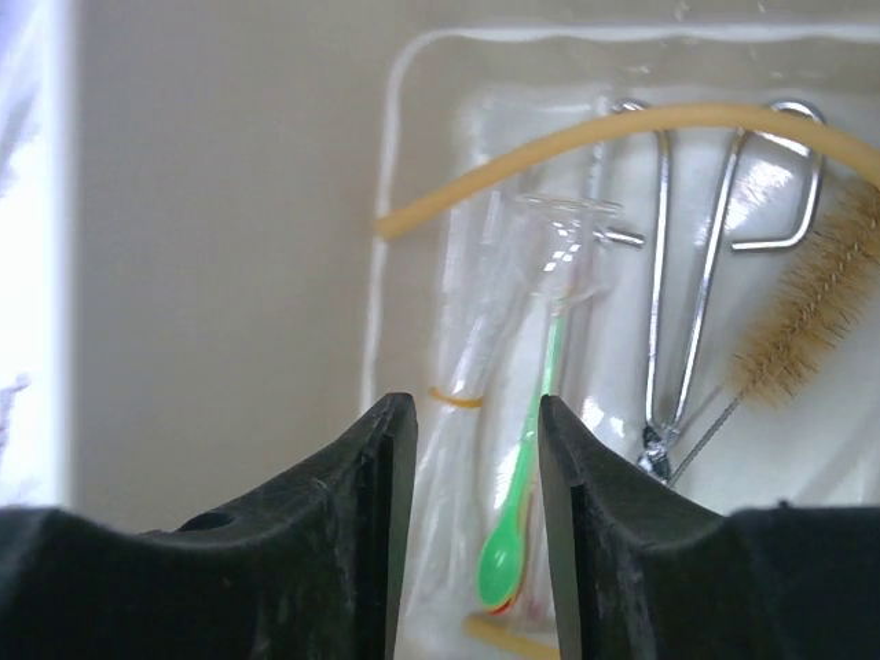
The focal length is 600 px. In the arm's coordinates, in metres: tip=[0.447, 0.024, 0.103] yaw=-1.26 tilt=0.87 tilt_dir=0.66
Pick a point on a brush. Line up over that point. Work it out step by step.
Brush: pixel (864, 234)
Where the gripper would land: (565, 369)
Gap right in the image ~ 0.096 m
Gap up in the image ~ 0.046 m
Image right, in the arm's axes = (cos(yaw), sin(yaw)) = (cos(-1.26), sin(-1.26)) = (0.306, -0.952)
Image up, in the arm's axes = (-sin(yaw), cos(yaw)) = (0.952, 0.306)
Move = gap right * image right + gap up * image up = 0.096 * (0.306, -0.952) + 0.046 * (0.952, 0.306) = (0.073, -0.077) m
Goal = tip + move = (0.447, 0.024) + (0.073, -0.077) = (0.520, -0.053) m
Distance to move = sqrt(0.073**2 + (-0.077)**2) = 0.106 m
Lined up before the move (within 0.02 m)? 0.106 >= 0.02, so no
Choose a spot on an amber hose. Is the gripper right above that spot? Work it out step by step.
Amber hose: pixel (693, 116)
Where the gripper would land: (565, 369)
Gap right in the image ~ 0.046 m
Gap up in the image ~ 0.086 m
Image right, in the arm's axes = (cos(yaw), sin(yaw)) = (cos(-1.26), sin(-1.26)) = (0.306, -0.952)
Image up, in the arm's axes = (-sin(yaw), cos(yaw)) = (0.952, 0.306)
Move = gap right * image right + gap up * image up = 0.046 * (0.306, -0.952) + 0.086 * (0.952, 0.306) = (0.096, -0.017) m
Goal = tip + move = (0.447, 0.024) + (0.096, -0.017) = (0.543, 0.007) m
Distance to move = sqrt(0.096**2 + (-0.017)**2) = 0.097 m
Lined up (within 0.02 m)? 0.097 >= 0.02, so no
